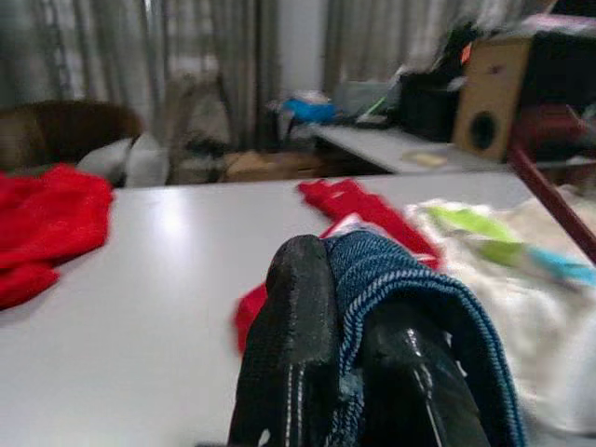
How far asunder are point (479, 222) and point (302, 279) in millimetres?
520

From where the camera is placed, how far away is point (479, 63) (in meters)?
1.019

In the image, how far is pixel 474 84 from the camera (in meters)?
1.043

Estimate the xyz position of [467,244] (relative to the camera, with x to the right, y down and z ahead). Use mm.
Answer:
(201, 24, 454)

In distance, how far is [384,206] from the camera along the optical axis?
0.595m

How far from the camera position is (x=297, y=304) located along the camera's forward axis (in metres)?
0.062

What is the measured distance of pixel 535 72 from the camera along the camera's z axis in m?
0.903

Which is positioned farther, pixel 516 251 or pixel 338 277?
pixel 516 251

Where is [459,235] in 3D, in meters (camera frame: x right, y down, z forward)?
(0.205, 0.013, 0.483)

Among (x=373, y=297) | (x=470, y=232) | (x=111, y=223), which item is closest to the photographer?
(x=373, y=297)

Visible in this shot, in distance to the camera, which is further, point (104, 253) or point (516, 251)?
point (104, 253)

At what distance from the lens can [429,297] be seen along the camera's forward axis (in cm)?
6.6

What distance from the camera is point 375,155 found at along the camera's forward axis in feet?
3.413

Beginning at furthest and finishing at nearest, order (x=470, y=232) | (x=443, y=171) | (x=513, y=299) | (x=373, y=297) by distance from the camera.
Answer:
(x=443, y=171)
(x=470, y=232)
(x=513, y=299)
(x=373, y=297)

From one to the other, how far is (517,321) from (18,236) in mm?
626

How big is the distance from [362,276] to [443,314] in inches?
0.61

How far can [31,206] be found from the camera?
59.5 centimetres

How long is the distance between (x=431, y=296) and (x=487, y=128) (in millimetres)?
1104

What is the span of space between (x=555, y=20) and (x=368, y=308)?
121.0cm

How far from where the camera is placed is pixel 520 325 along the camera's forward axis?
320mm

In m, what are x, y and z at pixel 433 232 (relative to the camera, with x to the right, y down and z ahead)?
(0.183, 0.011, 0.517)
